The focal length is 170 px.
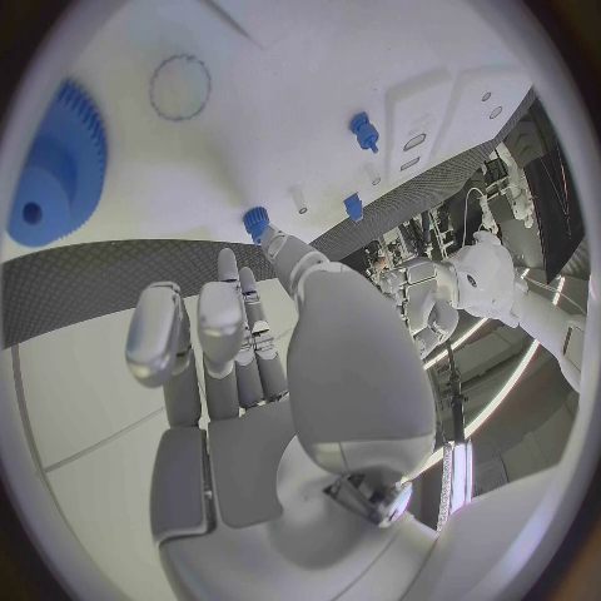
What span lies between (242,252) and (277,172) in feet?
0.357

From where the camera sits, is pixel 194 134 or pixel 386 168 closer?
pixel 194 134

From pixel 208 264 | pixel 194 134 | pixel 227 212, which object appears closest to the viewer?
pixel 194 134

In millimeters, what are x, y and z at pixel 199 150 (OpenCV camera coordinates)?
(-47, -59, 64)

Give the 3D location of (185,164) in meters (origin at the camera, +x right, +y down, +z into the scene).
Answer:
(-0.056, -0.055, 0.066)

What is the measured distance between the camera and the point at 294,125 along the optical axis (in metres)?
0.075

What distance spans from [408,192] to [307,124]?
27.8cm

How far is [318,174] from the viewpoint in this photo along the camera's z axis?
0.410 feet

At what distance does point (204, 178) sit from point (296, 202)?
73mm

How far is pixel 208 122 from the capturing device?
53 mm

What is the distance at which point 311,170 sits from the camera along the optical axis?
118 mm

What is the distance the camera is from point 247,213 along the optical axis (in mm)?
132

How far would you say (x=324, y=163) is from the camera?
0.115 metres

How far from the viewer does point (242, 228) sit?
0.150 meters

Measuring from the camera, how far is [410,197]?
0.276 meters

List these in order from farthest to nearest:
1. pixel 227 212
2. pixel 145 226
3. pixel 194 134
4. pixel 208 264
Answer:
pixel 208 264 → pixel 227 212 → pixel 145 226 → pixel 194 134

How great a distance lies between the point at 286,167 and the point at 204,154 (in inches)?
2.22

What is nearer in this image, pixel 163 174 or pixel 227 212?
pixel 163 174

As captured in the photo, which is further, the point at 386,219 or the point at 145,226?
the point at 386,219

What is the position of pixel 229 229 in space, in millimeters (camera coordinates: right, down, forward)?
(-59, -51, 142)

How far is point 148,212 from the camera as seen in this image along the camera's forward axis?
0.075 metres

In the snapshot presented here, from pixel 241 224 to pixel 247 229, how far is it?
13mm

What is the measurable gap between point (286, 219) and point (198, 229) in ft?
0.294
